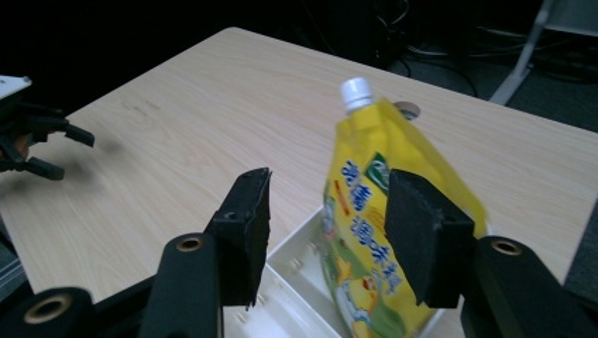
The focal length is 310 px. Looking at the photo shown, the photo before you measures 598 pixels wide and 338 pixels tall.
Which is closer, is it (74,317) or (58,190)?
(74,317)

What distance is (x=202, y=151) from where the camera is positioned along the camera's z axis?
48.8 cm

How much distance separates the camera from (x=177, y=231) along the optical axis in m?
0.392

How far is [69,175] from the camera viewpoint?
502mm

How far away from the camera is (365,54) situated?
155.8 cm

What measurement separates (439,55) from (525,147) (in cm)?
156.0

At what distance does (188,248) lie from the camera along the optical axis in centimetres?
6.6

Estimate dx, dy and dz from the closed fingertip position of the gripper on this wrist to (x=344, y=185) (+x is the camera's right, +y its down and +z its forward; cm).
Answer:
(2.3, 0.5, 9.9)

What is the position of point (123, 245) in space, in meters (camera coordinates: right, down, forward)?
(-0.224, 0.099, 0.391)

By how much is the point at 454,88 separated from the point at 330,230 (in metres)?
1.602

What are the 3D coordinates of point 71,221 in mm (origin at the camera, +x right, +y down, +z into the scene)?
(-324, 76, 433)

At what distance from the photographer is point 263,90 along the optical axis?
57.5cm

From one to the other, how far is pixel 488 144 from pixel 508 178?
0.059 metres

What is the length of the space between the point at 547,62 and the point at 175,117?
188.3cm

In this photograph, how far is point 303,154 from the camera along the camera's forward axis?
1.473 feet

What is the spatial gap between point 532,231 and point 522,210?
2.7 cm

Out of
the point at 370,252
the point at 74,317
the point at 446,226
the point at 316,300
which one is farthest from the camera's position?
the point at 316,300

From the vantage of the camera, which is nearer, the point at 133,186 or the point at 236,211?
the point at 236,211

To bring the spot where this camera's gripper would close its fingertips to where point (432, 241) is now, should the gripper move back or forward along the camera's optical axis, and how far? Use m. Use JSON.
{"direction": "back", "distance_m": 0.041}

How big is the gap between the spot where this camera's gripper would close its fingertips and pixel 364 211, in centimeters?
9.1

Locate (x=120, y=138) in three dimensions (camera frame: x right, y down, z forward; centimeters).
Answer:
(-32.0, -5.4, 54.8)

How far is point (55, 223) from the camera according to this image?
43.6 cm

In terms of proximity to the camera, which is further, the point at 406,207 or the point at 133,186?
the point at 133,186

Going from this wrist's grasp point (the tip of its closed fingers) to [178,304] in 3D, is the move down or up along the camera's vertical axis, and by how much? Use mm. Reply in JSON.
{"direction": "down", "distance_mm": 16}

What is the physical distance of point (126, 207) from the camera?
17.09 inches

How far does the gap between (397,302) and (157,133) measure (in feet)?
1.630

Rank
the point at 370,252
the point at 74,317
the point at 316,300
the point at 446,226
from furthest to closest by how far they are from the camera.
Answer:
the point at 316,300 → the point at 370,252 → the point at 446,226 → the point at 74,317
